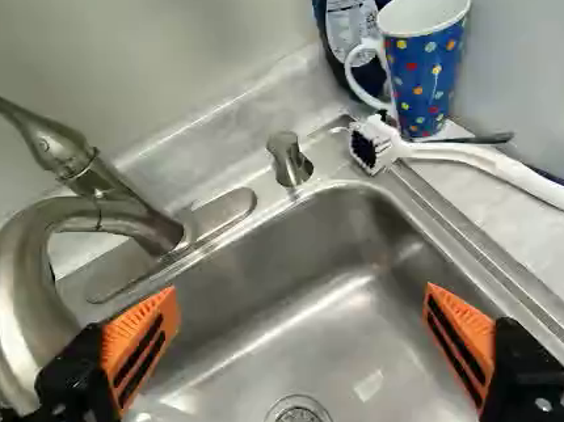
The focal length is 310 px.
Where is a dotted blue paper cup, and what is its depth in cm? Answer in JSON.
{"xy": [421, 25], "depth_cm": 31.2}
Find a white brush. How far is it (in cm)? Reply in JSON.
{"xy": [378, 144], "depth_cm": 36.0}
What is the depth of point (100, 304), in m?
0.410
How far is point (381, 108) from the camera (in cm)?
39.4
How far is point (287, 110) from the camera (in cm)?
45.9
